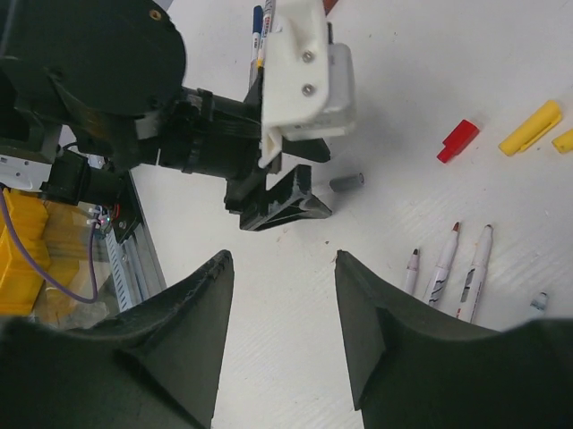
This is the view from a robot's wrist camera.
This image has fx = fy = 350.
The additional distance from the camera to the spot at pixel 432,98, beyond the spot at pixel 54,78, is 16 centimetres.
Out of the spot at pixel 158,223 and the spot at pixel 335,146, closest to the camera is the spot at pixel 335,146.
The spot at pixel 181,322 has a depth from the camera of 8 centimetres.
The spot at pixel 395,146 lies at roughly 31 centimetres from the camera.
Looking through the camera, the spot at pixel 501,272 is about 24 centimetres away.
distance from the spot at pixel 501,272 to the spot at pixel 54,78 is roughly 28 centimetres
